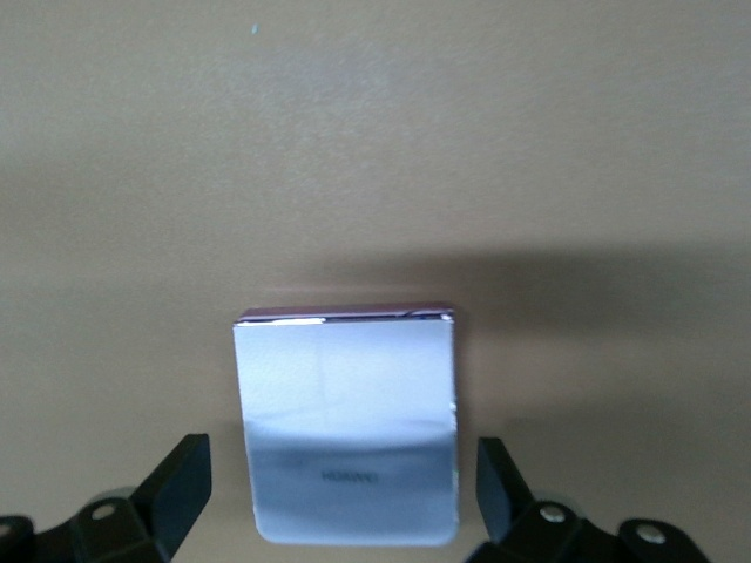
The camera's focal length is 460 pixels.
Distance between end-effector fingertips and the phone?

2.8 cm

